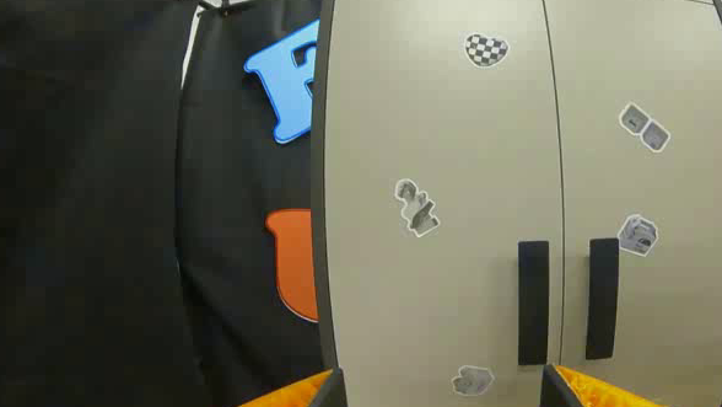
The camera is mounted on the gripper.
The picture puts point x=260, y=349 at a depth of 92.9 cm.
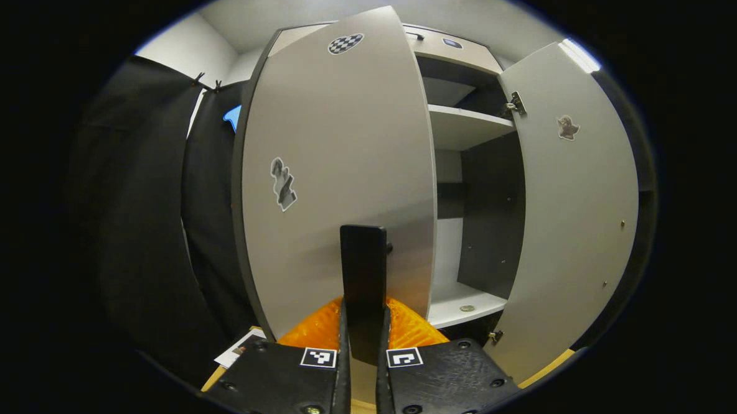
The picture puts point x=368, y=188 at a depth of 17.2 cm.
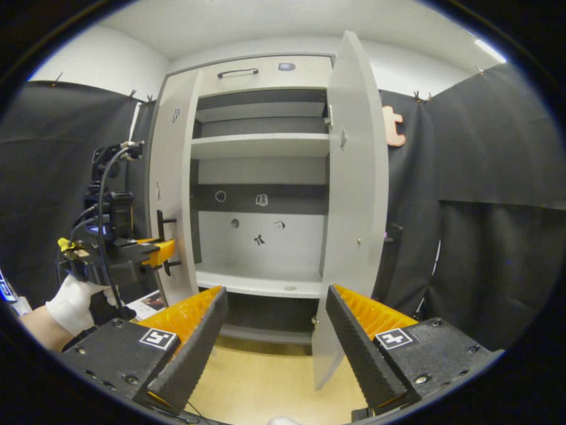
The picture puts point x=207, y=164 at a depth of 74.1 cm.
